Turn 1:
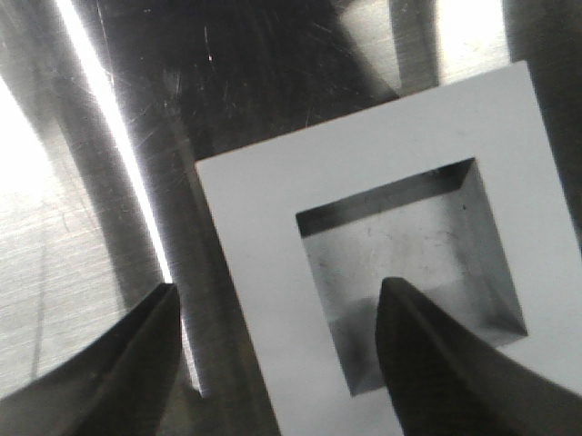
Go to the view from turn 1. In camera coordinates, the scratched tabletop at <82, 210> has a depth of 18.5 cm.
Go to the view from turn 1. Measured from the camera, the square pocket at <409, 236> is 13.7 cm away.
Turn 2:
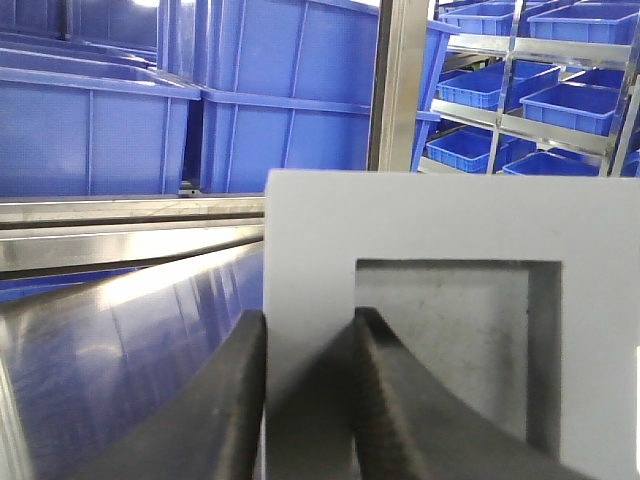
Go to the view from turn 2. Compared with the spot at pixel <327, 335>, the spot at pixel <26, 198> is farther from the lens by 51.3 cm.
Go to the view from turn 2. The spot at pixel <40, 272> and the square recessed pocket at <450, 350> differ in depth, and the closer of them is the square recessed pocket at <450, 350>.
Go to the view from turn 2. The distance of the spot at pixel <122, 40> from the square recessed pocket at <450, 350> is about 151.2 cm.
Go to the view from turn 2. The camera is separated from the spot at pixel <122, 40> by 141.6 cm.
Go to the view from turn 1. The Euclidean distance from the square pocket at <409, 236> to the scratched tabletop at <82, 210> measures 12.9 cm.
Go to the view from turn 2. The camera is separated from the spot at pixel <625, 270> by 11.0 cm.
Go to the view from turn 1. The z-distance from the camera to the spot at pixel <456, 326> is 9.8 cm.
